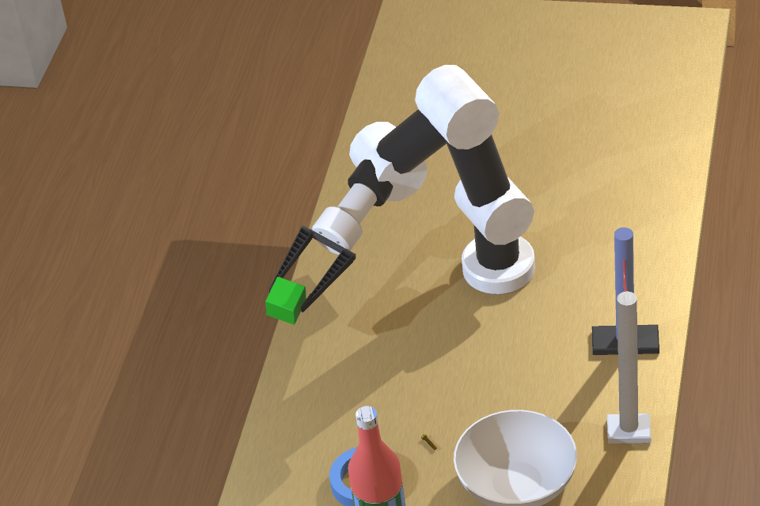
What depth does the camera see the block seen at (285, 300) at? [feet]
10.8 feet
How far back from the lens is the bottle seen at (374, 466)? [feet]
9.7 feet
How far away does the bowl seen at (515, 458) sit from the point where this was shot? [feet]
10.6 feet
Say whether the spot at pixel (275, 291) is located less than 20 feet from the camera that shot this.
Yes
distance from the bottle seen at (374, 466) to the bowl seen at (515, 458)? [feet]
1.1 feet
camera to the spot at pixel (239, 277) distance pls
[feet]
14.7 feet
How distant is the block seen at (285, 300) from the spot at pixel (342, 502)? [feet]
1.1 feet
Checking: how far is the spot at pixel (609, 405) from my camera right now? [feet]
10.8 feet
